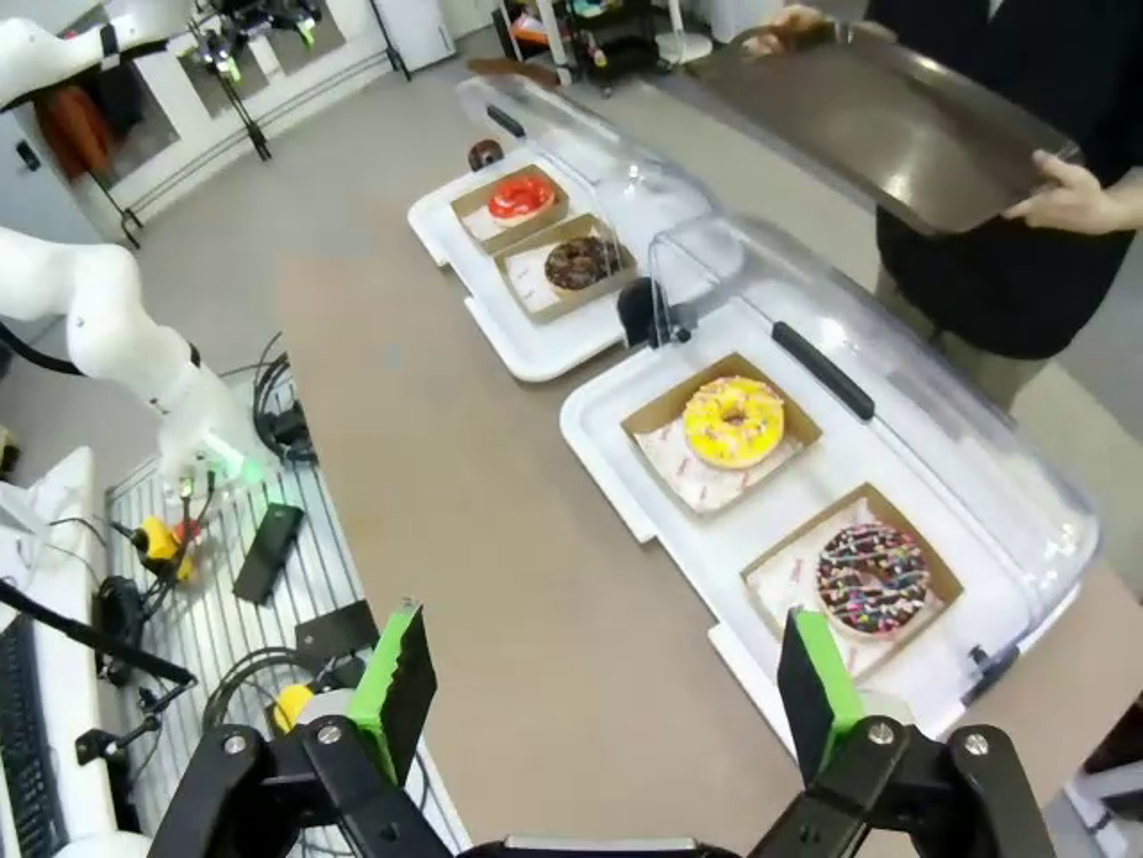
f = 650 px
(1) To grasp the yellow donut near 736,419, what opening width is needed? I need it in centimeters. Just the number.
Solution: 9
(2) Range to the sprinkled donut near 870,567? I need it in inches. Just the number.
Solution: 18
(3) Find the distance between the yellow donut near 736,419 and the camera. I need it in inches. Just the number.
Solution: 23
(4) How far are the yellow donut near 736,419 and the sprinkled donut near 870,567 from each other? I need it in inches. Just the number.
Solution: 8
